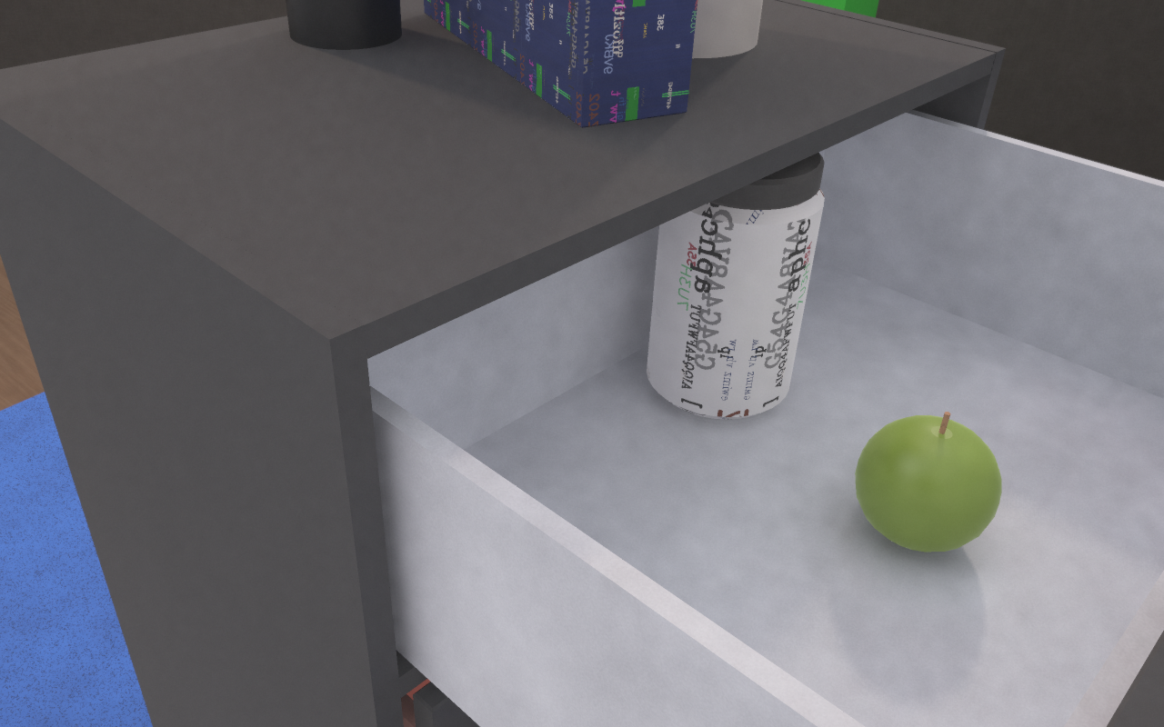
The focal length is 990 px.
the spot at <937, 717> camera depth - 37 cm
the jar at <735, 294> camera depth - 47 cm
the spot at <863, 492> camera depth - 43 cm
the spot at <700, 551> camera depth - 44 cm
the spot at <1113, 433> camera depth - 52 cm
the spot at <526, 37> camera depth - 46 cm
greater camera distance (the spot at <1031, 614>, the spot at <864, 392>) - the spot at <864, 392>
